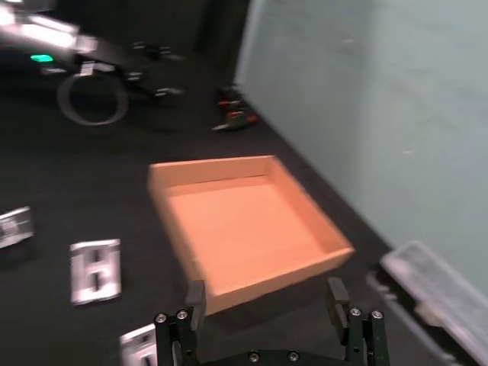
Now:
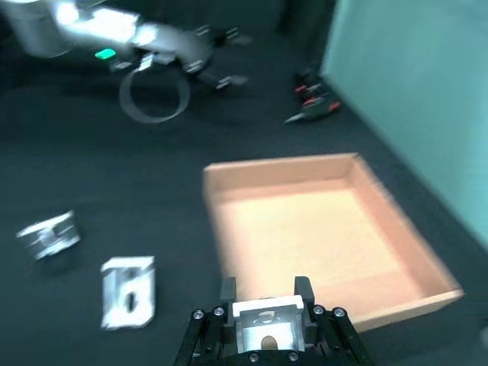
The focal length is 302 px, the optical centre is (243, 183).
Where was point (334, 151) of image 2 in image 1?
[255, 154]
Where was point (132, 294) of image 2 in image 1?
[98, 274]
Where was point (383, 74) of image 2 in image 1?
[287, 95]
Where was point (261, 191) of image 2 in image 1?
[199, 186]
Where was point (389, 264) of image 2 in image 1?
[304, 237]
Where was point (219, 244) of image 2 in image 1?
[170, 229]
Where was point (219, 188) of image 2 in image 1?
[167, 183]
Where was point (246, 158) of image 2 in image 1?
[183, 160]
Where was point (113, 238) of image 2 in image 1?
[69, 230]
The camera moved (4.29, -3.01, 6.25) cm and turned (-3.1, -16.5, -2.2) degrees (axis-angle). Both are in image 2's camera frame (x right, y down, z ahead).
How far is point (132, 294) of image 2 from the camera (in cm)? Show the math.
In image 1: (98, 274)
Lens distortion: small
Without the rotation = (98, 274) rotated by (3.1, 16.5, 2.2) degrees = (193, 246)
Shift in x = 193 - 132 = 61 px
Pixels from centre = 193 - 243 = -50 px
Depth = (focal length * move right - pixels from centre * move ahead) / shift = (302 * 4.29 - (-50) * 6.25) / 61 = (1295.58 - (-312.5)) / 61 = 1608.08 / 61 = 26.4 cm
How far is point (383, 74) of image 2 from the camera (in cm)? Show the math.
In image 1: (287, 95)
Lens distortion: small
Without the rotation = (287, 95) rotated by (3.1, 16.5, 2.2) degrees = (389, 71)
Shift in x = 389 - 383 = 6 px, too small to triangulate
Depth ~ 87.4 cm
